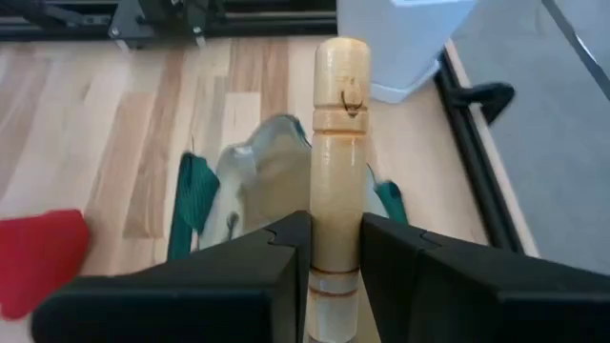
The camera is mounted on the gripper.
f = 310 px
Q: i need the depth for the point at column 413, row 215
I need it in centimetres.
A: Roughly 31.3 centimetres.
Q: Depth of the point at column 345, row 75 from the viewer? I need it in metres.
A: Roughly 0.088 metres.
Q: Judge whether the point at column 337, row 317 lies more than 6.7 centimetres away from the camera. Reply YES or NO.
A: YES.
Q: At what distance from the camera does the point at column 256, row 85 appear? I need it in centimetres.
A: Roughly 39.5 centimetres.
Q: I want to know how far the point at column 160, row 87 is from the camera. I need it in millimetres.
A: Roughly 391 millimetres.
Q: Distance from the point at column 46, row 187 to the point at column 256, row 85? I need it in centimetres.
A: Roughly 25.6 centimetres.
